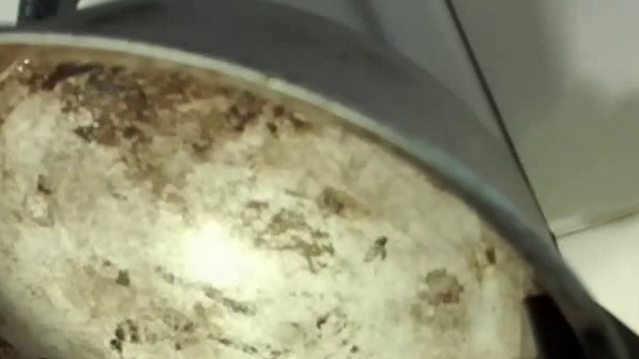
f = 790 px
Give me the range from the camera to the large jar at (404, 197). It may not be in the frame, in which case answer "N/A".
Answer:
N/A
Need depth of the point at (236, 134) from the camera.
Answer:
15.8 cm.
Find the pot. Give the pixel, then the depth in centimetres. It may not be in the frame, in which case answer "N/A".
Answer:
(224, 268), 17.6 cm
